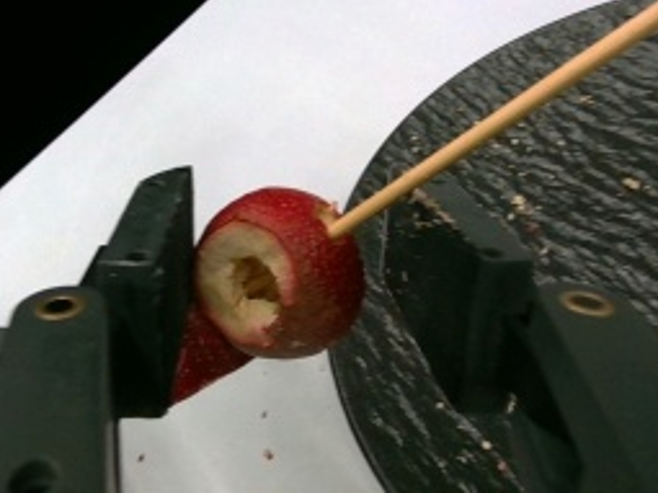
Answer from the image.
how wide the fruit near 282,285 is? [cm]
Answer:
2.7 centimeters
